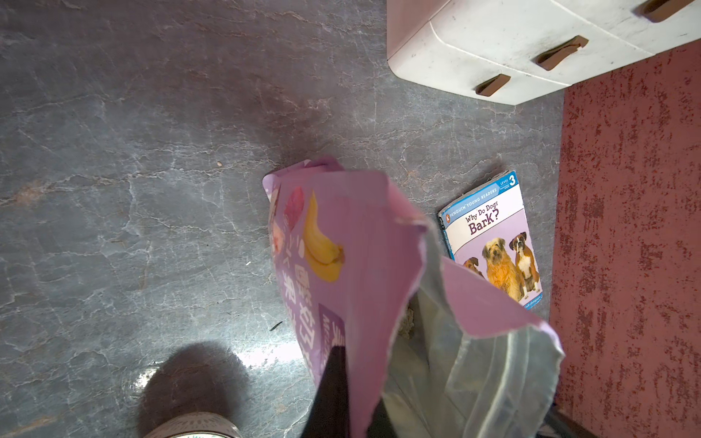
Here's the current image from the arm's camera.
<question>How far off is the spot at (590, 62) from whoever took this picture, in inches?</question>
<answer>approximately 11.3 inches</answer>
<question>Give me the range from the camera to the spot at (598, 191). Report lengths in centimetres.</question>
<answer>approximately 47.4 centimetres</answer>
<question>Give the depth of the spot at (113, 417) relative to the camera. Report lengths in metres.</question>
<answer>approximately 0.214 metres</answer>
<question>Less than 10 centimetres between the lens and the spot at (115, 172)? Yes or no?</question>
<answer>no</answer>
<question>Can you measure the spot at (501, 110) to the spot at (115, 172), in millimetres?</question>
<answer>approximately 505 millimetres</answer>
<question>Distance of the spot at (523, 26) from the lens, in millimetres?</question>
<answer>approximately 226 millimetres</answer>
